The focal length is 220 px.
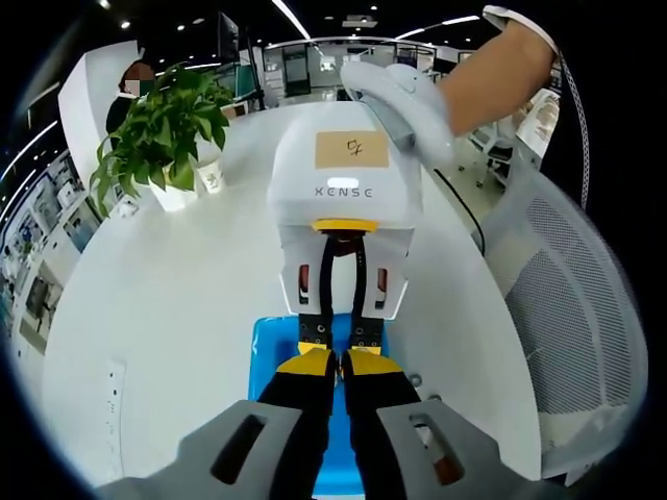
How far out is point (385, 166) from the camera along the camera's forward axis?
2.73 inches

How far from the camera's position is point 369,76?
0.07m

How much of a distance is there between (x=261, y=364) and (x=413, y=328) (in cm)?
16.9

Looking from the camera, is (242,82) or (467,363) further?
(242,82)

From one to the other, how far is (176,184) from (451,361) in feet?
1.79

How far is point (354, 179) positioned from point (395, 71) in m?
0.05

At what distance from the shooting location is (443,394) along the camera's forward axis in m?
0.18

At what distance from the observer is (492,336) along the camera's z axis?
0.686 feet

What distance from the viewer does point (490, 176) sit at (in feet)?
6.16

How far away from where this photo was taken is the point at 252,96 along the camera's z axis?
1.21 meters

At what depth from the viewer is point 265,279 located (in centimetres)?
29.3

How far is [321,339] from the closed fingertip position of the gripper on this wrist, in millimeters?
32

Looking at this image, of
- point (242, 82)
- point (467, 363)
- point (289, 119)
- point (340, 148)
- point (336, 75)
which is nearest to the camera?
point (340, 148)

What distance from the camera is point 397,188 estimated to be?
7.0 cm

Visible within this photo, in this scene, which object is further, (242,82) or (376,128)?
(242,82)

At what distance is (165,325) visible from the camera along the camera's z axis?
0.783ft

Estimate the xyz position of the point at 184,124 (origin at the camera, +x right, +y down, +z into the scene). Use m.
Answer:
(-0.312, -0.260, 0.315)

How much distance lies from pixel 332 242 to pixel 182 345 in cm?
25.6

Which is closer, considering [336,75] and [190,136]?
[190,136]

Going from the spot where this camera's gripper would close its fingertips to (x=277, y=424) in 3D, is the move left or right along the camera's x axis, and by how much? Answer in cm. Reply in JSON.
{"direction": "left", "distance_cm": 2.0}

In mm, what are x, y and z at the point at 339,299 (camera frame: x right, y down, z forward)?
(3, 59, 267)

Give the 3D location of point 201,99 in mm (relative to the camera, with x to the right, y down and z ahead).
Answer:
(-272, -304, 299)

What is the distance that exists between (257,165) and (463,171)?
85.39 inches

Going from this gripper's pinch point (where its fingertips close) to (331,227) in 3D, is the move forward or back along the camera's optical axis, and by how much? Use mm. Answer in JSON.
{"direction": "back", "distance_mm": 33}

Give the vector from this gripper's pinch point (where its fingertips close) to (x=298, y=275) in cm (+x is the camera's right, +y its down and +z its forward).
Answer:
(-2.9, -4.2, 2.9)

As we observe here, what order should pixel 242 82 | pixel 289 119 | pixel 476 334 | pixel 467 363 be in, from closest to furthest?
pixel 467 363, pixel 476 334, pixel 289 119, pixel 242 82

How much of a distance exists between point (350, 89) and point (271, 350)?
227mm
